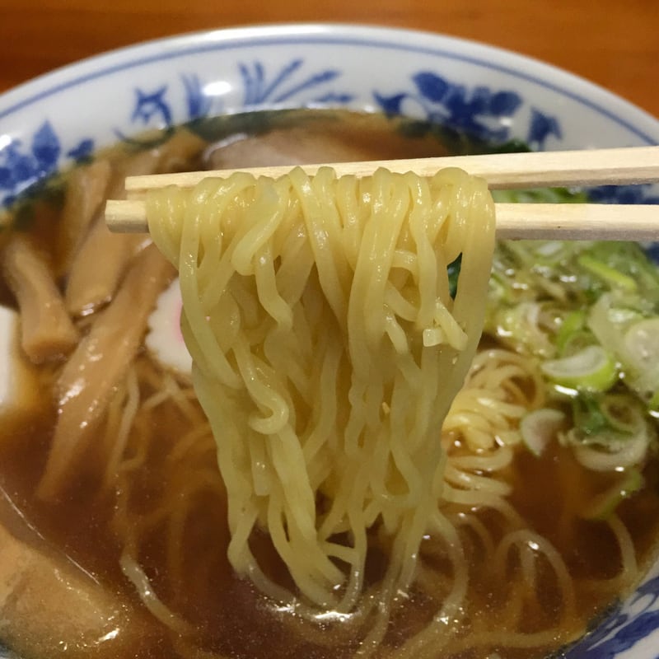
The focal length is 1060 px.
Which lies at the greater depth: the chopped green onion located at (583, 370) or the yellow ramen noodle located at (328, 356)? Probably the chopped green onion.
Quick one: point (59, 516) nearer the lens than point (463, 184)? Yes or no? no
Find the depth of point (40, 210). The depth is 0.304 m.
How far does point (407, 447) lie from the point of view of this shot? 0.217 m, roughly.
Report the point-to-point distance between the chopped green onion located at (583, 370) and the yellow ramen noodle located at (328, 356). Straight line: 0.089 m.
